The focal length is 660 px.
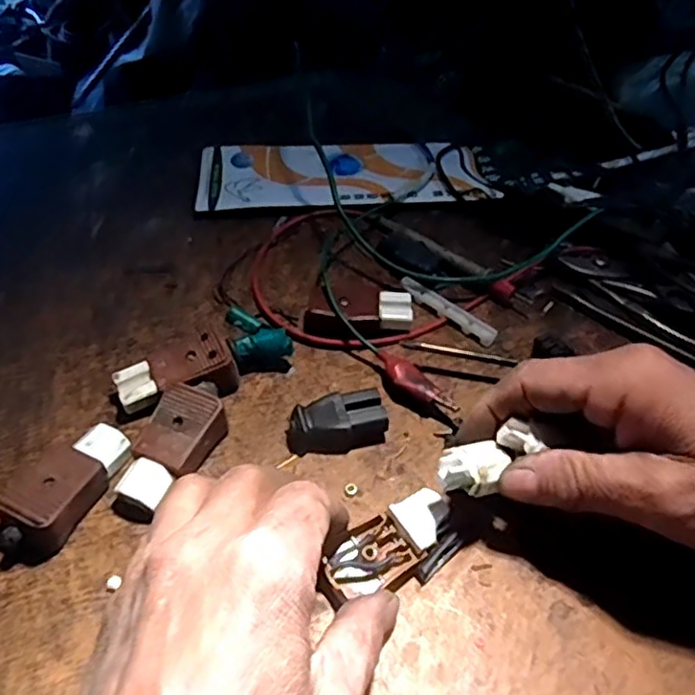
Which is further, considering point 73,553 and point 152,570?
point 73,553

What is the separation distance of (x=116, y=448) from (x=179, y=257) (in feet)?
0.497

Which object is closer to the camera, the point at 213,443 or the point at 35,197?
the point at 213,443

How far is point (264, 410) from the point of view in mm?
341

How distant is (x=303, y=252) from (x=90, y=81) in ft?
4.602

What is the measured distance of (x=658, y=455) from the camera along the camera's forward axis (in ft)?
0.805

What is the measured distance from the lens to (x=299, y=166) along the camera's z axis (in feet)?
1.622

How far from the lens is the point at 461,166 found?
490 mm

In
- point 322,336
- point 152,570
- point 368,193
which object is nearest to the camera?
point 152,570

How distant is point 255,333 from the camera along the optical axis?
0.350m

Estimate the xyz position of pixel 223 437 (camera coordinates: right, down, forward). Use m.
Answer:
(-0.061, 0.044, 0.325)

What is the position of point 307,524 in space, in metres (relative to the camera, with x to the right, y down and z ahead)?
(-0.013, 0.059, 0.221)

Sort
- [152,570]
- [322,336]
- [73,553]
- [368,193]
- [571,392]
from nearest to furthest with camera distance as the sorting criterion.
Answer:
[152,570], [571,392], [73,553], [322,336], [368,193]

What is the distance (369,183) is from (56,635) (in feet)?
1.121

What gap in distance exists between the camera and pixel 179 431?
30.7 centimetres

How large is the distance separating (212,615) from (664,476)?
0.164 metres

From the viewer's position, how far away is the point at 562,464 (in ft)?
0.861

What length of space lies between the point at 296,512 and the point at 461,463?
83 millimetres

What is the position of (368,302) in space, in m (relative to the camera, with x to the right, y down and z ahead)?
(0.012, -0.026, 0.374)

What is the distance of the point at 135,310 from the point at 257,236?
9.5 cm

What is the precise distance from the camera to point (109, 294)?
0.400 metres

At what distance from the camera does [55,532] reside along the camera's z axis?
0.916 ft
